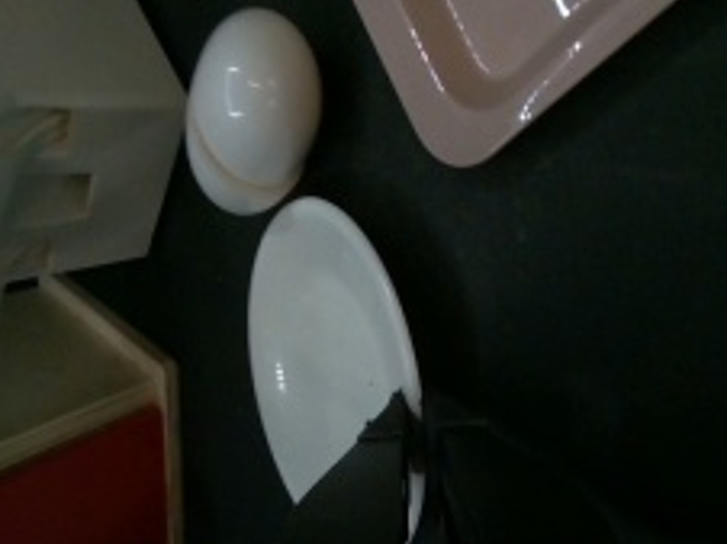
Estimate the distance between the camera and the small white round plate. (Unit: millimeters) 171
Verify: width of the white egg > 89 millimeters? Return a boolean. false
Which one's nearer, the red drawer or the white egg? white egg
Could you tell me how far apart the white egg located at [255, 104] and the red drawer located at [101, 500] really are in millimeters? 174
